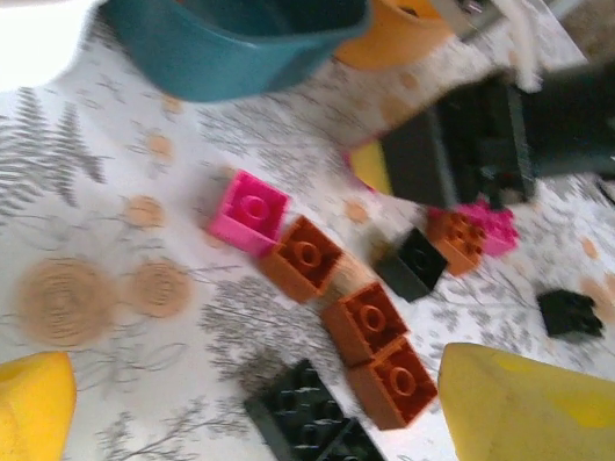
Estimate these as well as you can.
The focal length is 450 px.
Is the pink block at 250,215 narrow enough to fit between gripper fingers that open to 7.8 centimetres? yes
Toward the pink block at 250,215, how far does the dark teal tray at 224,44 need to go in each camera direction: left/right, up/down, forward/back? right: 1.2 centimetres, down: 8.3 centimetres, forward: 0.8 centimetres
